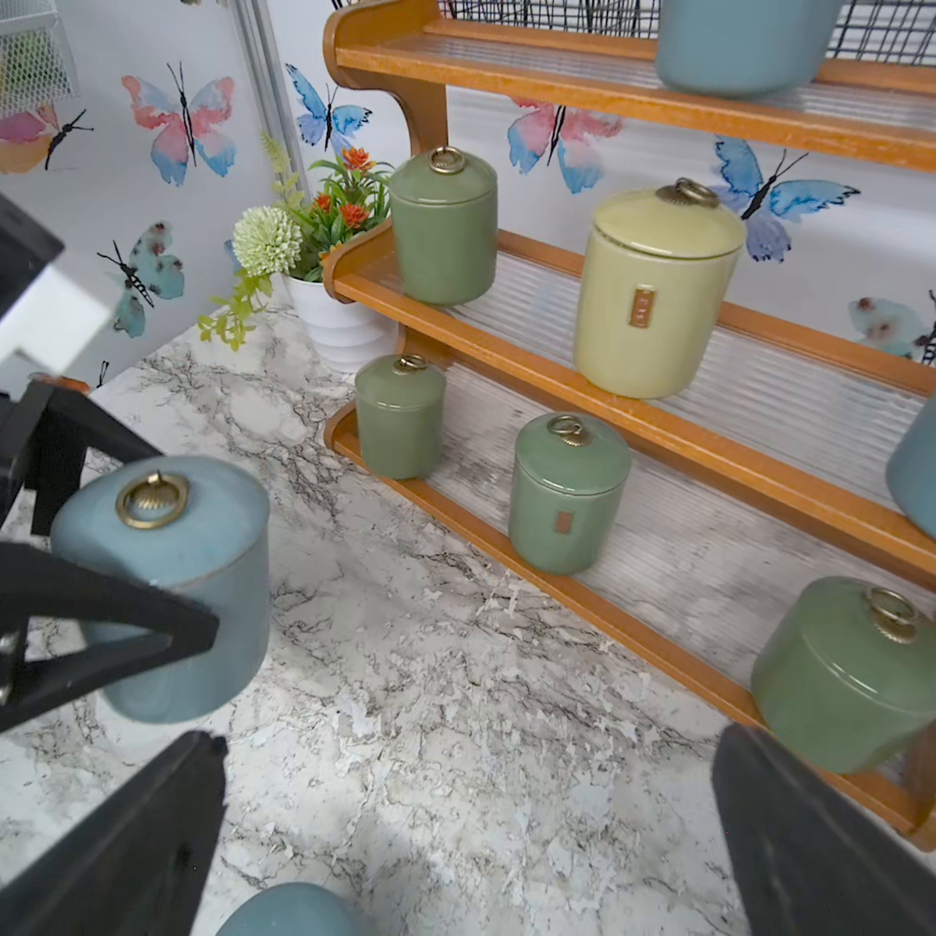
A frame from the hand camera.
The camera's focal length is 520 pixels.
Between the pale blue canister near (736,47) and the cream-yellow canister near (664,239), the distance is 7.4 centimetres.
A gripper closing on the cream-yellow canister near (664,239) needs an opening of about 7.4 centimetres.
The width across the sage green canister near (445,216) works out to 7.2 centimetres.
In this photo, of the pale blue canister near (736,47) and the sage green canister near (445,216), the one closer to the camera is the pale blue canister.
